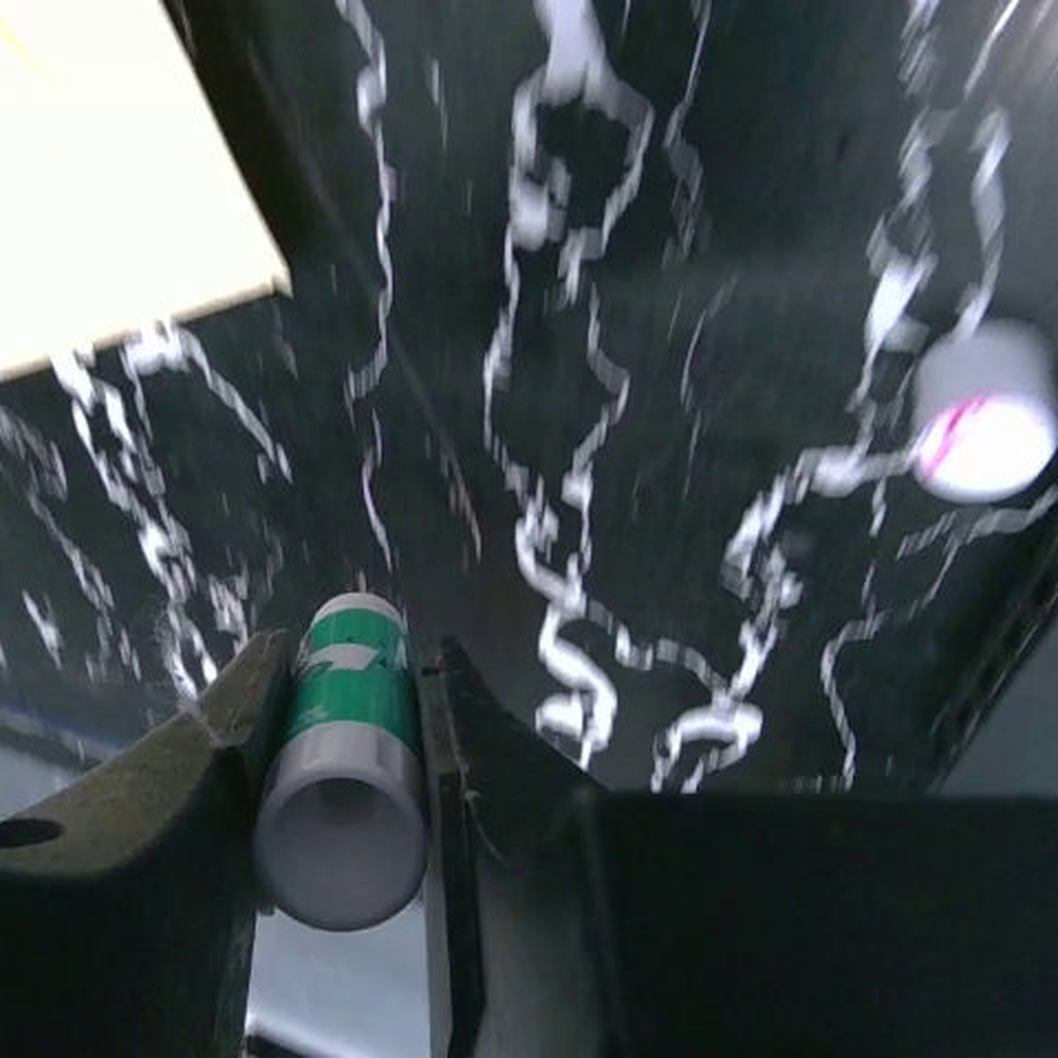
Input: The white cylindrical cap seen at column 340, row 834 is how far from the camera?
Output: About 11 centimeters.
